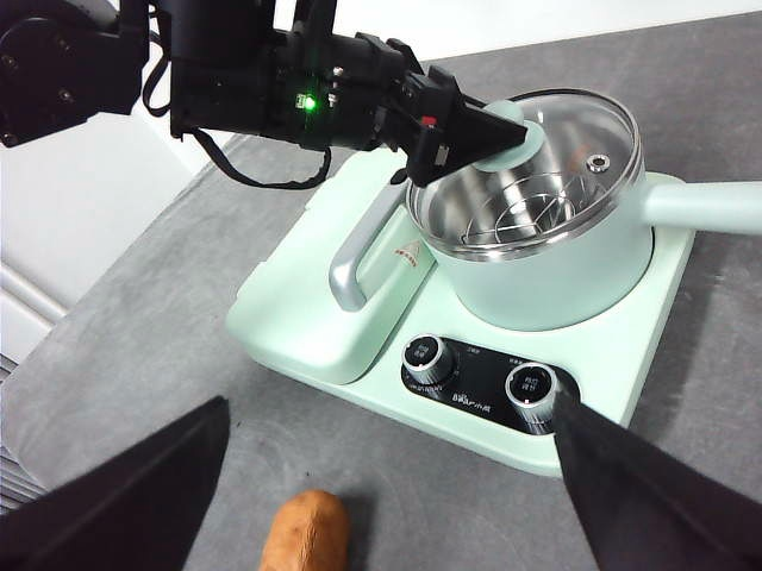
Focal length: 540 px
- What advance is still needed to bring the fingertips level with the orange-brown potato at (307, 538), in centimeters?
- Around 17.5 centimeters forward.
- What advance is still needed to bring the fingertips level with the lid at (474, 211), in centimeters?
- Around 26.7 centimeters forward.
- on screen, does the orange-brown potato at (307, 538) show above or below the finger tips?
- In the photo, the orange-brown potato at (307, 538) is below the finger tips.
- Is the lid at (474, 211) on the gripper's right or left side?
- The lid at (474, 211)? right.
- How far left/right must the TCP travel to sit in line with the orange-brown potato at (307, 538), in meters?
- That's 0.057 meters to the left.
